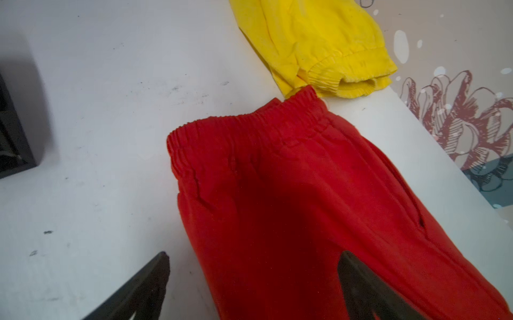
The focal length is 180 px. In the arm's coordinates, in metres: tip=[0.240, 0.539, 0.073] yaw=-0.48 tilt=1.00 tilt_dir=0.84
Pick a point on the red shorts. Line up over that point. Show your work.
Red shorts: pixel (277, 194)
Going straight down, the gripper lands at: (237, 260)
Gap right in the picture ≈ 0.030 m
Gap up in the picture ≈ 0.044 m
Picture right, in the arm's axes = (cos(yaw), sin(yaw)) = (cos(-0.48), sin(-0.48)) = (0.887, -0.462)
Picture up, in the arm's axes = (-sin(yaw), cos(yaw)) = (0.462, 0.887)
Move = gap right × picture right + gap up × picture up = 0.030 × (0.887, -0.462) + 0.044 × (0.462, 0.887) = (0.047, 0.025) m
Target = tip + move = (0.240, 0.539) + (0.047, 0.025) = (0.287, 0.564) m
Distance to move = √(0.047² + 0.025²) = 0.053 m
Lined up before the move (within 0.02 m)? 0.053 ≥ 0.02, so no
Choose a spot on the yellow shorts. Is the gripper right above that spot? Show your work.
Yellow shorts: pixel (319, 41)
Going straight down, the gripper lands at: (237, 260)
Gap right in the picture ≈ 0.112 m
Gap up in the picture ≈ 0.272 m
Picture right, in the arm's axes = (cos(yaw), sin(yaw)) = (cos(-0.48), sin(-0.48)) = (0.887, -0.462)
Picture up, in the arm's axes = (-sin(yaw), cos(yaw)) = (0.462, 0.887)
Move = gap right × picture right + gap up × picture up = 0.112 × (0.887, -0.462) + 0.272 × (0.462, 0.887) = (0.225, 0.190) m
Target = tip + move = (0.240, 0.539) + (0.225, 0.190) = (0.465, 0.729) m
Distance to move = √(0.225² + 0.190²) = 0.294 m
Lined up (within 0.02 m)? 0.294 ≥ 0.02, so no
